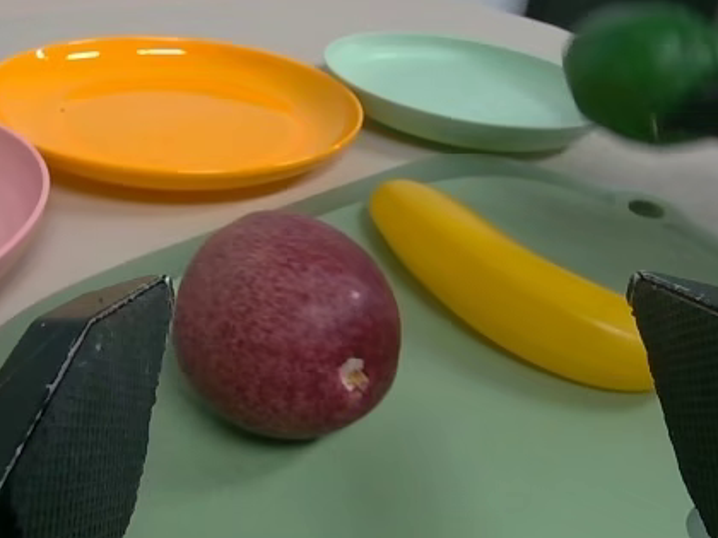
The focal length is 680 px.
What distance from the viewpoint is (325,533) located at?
0.529ft

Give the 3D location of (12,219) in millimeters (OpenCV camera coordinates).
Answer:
(-131, -19, 250)

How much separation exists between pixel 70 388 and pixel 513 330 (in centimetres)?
17.8

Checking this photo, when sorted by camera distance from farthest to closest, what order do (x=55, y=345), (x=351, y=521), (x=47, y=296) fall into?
1. (x=47, y=296)
2. (x=351, y=521)
3. (x=55, y=345)

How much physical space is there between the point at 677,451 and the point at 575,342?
0.433ft

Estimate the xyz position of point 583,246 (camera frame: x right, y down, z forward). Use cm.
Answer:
(10.1, -1.0, 30.4)

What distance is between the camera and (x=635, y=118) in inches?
11.15

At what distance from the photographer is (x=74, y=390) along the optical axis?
0.225ft

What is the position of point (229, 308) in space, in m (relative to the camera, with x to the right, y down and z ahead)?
(-0.032, 0.010, 0.165)

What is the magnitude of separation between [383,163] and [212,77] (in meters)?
0.139

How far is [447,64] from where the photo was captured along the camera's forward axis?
0.526 metres

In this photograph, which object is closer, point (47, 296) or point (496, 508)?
point (496, 508)

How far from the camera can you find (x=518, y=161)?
0.391m

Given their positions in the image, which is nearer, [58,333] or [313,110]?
[58,333]

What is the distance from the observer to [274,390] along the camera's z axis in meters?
0.164

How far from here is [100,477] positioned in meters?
0.075

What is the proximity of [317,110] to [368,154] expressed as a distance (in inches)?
1.79

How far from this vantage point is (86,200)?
29.0cm

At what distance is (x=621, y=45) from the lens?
276 millimetres

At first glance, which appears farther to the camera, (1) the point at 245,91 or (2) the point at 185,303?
(1) the point at 245,91

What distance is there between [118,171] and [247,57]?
182 mm

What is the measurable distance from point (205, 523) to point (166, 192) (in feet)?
0.603

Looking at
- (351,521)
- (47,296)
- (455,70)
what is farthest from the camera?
(455,70)
